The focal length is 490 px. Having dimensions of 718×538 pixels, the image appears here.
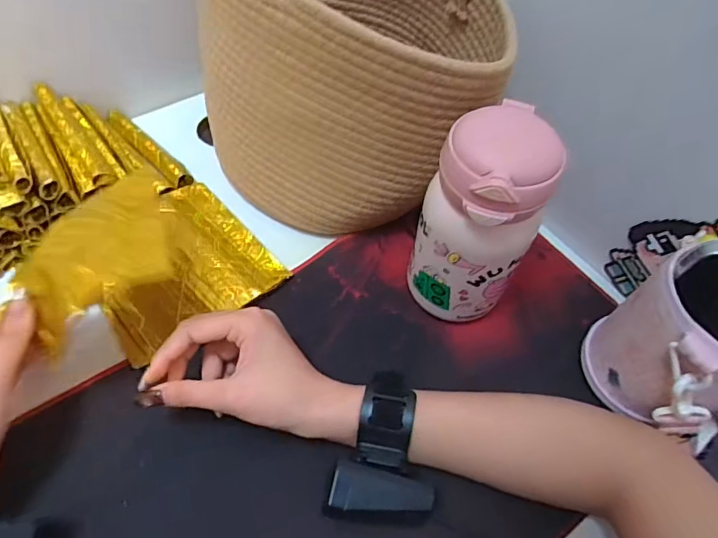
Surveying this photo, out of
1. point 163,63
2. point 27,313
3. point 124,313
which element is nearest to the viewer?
point 27,313

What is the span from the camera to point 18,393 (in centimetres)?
36.4

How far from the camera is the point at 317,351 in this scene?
0.41 meters

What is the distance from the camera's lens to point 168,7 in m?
0.64

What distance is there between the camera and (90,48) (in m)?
0.62

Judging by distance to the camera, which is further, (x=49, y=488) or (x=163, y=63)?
(x=163, y=63)

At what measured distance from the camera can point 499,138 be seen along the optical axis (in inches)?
11.66

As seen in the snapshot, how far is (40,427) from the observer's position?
389 mm

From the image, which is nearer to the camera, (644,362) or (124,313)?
(644,362)

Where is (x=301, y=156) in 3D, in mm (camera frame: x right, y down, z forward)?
(-48, -96, 414)

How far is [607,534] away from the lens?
13.30 inches

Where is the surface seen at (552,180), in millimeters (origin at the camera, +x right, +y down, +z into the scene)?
(116, -53, 289)

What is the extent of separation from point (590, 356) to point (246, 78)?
0.36m

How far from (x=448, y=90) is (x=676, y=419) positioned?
27.4 cm

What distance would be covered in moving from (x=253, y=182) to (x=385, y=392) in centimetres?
24.4

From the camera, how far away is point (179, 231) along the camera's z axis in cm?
44.6

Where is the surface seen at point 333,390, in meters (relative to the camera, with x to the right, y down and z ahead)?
(-0.017, 0.083, 0.330)

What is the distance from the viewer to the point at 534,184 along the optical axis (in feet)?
0.94

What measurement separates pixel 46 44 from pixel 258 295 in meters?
0.46

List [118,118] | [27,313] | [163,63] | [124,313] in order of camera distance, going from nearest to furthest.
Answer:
[27,313] → [124,313] → [118,118] → [163,63]

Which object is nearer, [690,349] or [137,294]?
[690,349]

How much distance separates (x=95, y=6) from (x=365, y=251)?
1.625 ft

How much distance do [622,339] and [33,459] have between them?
18.13 inches
